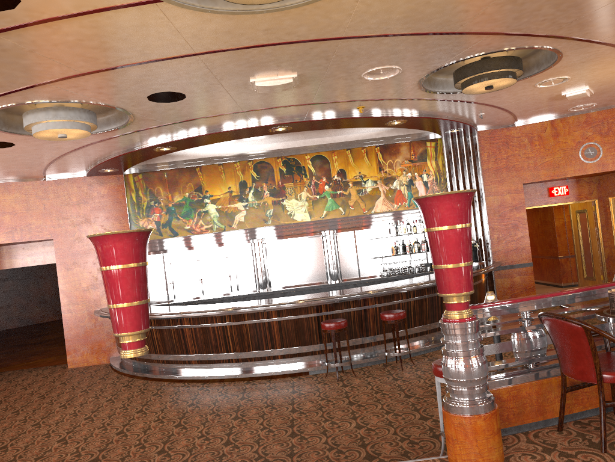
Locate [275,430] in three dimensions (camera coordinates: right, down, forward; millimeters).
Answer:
(-321, 1917, 5324)

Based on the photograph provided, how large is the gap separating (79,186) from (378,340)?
6.32m

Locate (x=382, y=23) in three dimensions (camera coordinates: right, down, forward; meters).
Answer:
(0.64, -1.83, 4.54)

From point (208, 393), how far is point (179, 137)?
3.67 metres

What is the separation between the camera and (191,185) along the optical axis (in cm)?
1040

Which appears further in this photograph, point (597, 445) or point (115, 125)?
point (115, 125)

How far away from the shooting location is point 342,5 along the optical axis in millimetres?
4106

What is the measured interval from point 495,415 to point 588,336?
28.1 inches

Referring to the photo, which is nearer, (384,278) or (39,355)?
(384,278)

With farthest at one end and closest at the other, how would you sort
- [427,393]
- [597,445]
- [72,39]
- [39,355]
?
1. [39,355]
2. [427,393]
3. [72,39]
4. [597,445]

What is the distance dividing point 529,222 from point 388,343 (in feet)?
26.8

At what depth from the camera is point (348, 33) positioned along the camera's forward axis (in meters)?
4.69

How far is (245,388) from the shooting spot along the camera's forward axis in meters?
7.07

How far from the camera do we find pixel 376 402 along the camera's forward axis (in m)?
5.84

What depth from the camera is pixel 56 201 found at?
1005 centimetres

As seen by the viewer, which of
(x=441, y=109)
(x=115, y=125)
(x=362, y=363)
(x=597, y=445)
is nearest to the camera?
(x=597, y=445)

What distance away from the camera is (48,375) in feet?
31.3

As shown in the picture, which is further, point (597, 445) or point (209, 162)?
point (209, 162)

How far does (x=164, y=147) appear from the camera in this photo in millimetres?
8212

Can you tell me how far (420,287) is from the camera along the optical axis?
313 inches

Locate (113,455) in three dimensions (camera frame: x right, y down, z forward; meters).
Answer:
(-1.88, 2.10, 5.18)

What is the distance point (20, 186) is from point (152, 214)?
2.40 metres

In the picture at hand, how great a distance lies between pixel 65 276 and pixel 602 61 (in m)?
9.35
